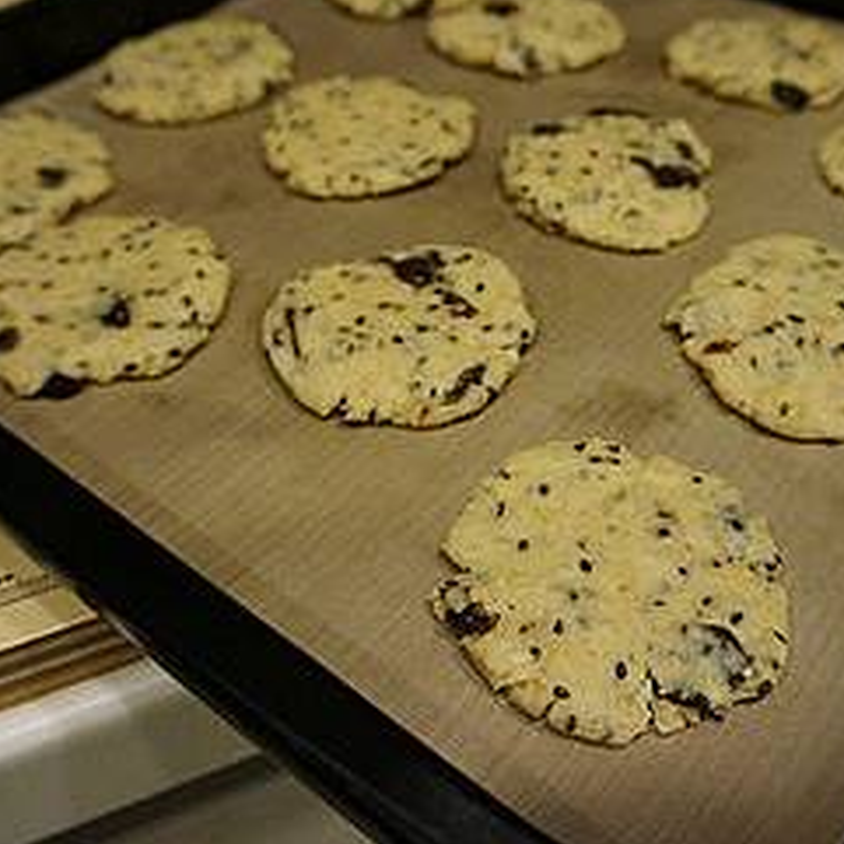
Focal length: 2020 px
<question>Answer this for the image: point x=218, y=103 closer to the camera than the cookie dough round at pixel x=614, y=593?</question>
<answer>No.</answer>
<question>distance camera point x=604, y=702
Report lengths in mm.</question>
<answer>436</answer>
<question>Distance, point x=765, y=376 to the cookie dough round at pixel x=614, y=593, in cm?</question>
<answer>7.6</answer>
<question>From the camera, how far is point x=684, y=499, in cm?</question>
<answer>47.4</answer>
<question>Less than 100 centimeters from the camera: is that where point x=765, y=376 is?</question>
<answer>Yes.</answer>
